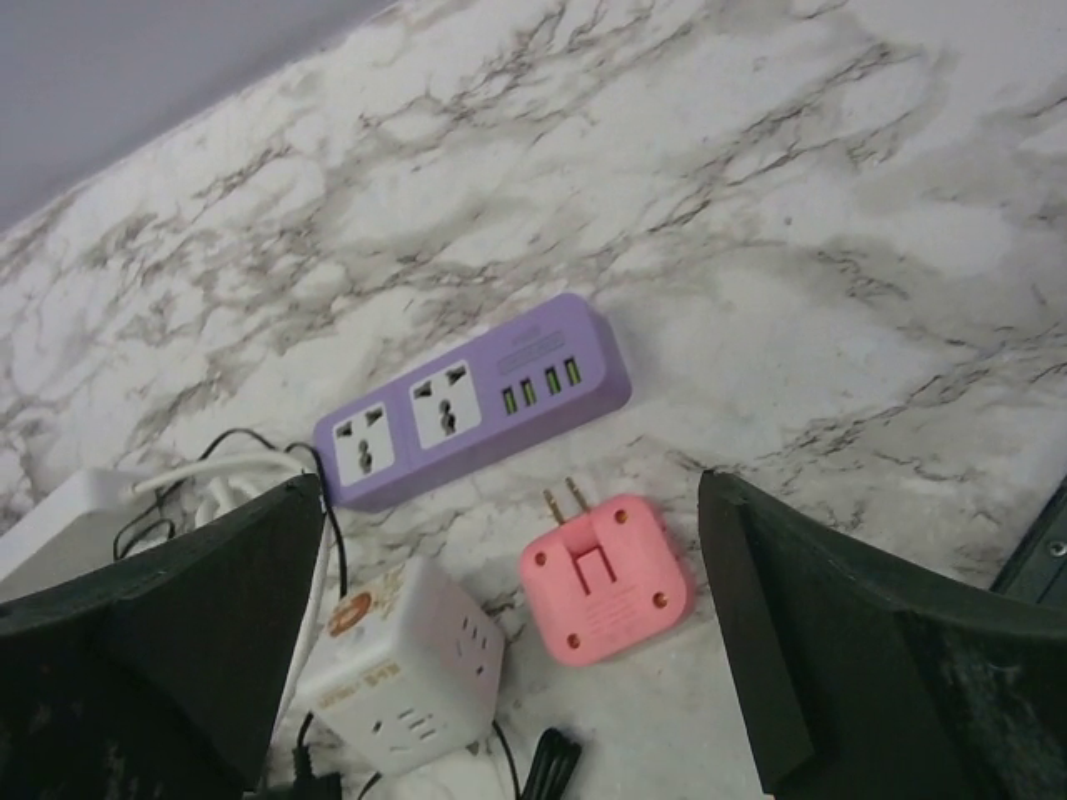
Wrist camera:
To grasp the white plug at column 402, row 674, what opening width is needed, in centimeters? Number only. 8
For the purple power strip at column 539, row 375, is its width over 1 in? Yes.
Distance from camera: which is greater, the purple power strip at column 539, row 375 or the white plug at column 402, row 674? purple power strip
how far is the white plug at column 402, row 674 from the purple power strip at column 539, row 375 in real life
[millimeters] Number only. 130
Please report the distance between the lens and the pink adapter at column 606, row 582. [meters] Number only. 0.26
